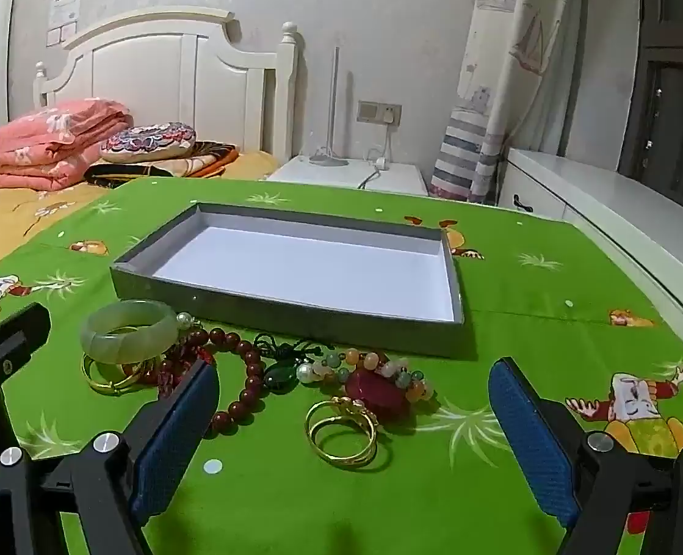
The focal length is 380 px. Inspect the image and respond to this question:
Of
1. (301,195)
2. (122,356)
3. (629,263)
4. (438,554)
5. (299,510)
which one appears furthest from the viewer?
(301,195)

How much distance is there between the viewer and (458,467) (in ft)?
0.610

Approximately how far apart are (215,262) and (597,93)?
111.2cm

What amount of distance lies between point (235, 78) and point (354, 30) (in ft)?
1.699

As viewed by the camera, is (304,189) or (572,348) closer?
(572,348)

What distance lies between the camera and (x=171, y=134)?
1150 millimetres

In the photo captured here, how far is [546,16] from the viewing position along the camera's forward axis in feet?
2.279

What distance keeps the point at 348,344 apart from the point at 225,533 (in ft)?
0.524

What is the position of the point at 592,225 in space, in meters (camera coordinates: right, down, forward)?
(0.404, -0.081, 0.508)

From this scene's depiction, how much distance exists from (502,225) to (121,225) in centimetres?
53.0

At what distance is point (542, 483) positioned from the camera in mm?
70

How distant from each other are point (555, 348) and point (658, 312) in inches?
7.97

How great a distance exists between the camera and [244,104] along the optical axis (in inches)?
55.23

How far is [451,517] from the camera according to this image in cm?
15.9

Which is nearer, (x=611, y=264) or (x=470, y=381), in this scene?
(x=470, y=381)

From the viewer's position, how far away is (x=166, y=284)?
274mm

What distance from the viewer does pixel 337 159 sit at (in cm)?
145.5

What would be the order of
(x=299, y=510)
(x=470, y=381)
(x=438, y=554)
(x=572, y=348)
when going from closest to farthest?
(x=438, y=554), (x=299, y=510), (x=470, y=381), (x=572, y=348)

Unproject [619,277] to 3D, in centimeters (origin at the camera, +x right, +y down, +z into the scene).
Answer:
(36.0, 0.3, 39.4)

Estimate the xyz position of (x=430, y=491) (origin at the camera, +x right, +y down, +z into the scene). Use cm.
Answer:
(4.6, 11.4, 17.4)

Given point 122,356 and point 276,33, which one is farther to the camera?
point 276,33

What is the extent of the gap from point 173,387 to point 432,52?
4.848 ft

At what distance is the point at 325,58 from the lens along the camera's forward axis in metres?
1.313
